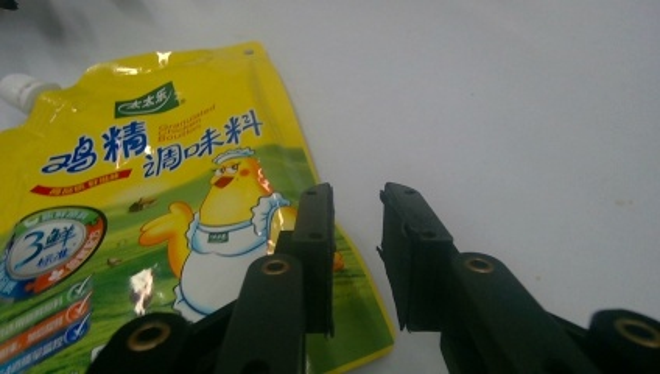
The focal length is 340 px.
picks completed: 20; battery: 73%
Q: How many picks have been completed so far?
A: 20 picks
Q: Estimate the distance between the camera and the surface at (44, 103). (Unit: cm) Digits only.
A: 17.7
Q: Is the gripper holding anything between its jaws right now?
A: No, the jaws are open.
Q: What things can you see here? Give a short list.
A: A seasoning pouch, black gripper jaws, a white surface.
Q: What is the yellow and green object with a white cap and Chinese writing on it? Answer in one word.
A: Pouch
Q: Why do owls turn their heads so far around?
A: Owls can barely move their eyes in their sockets, so they turn their heads to look around.
